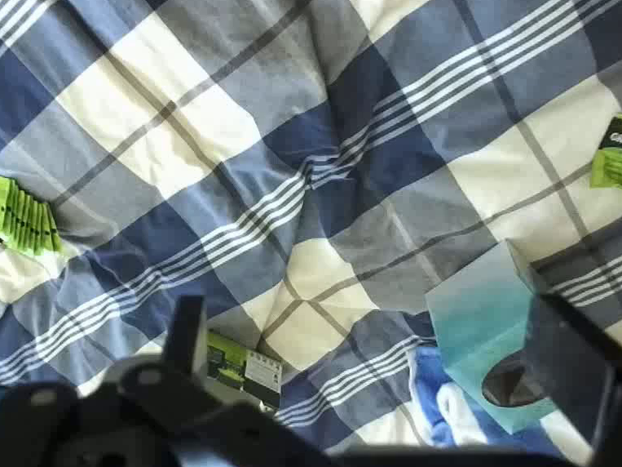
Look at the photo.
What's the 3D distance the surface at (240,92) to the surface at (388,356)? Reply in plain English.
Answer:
distance from the surface at (240,92) to the surface at (388,356) is roughly 396 millimeters
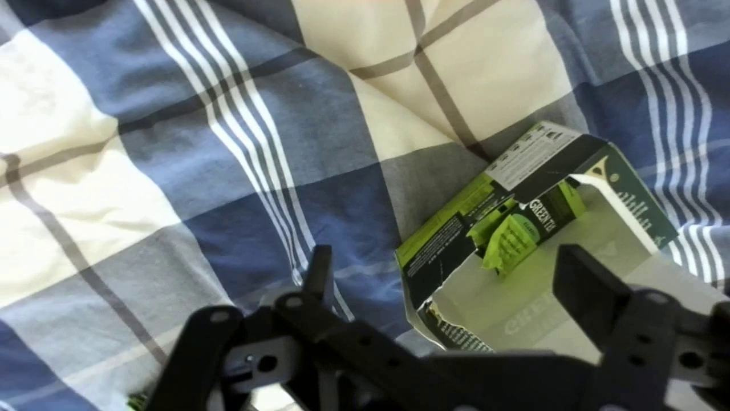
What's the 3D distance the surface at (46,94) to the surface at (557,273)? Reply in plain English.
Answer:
distance from the surface at (46,94) to the surface at (557,273) is roughly 304 millimeters
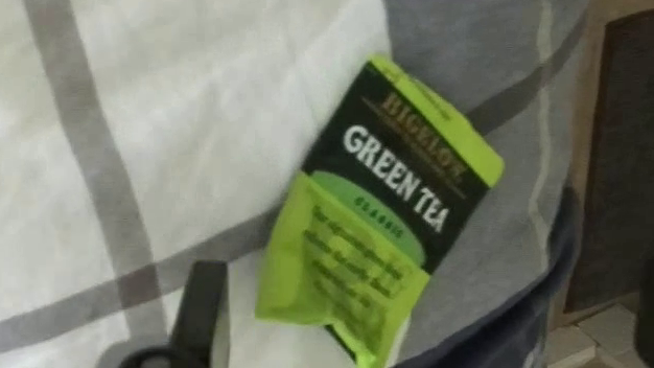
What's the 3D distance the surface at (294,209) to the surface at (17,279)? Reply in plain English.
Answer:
distance from the surface at (294,209) to the surface at (17,279) is roughly 67 millimeters
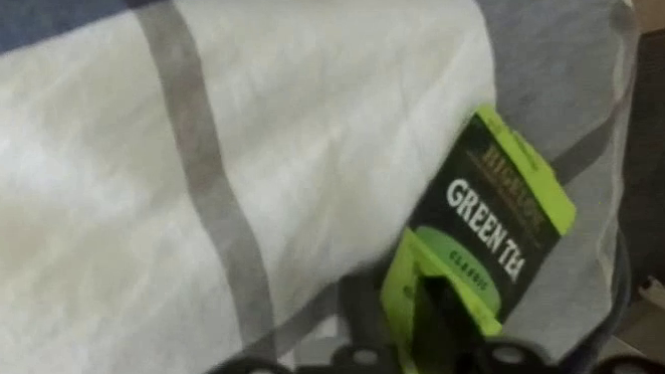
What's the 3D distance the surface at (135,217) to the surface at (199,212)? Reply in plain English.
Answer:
distance from the surface at (135,217) to the surface at (199,212) is roughly 13 millimeters
